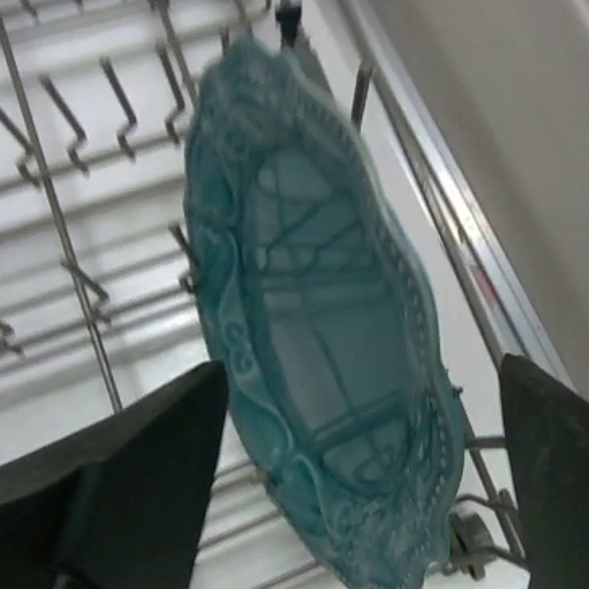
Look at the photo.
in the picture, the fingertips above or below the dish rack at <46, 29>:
below
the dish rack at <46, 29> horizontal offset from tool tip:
left 20 cm
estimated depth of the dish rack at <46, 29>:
39 cm
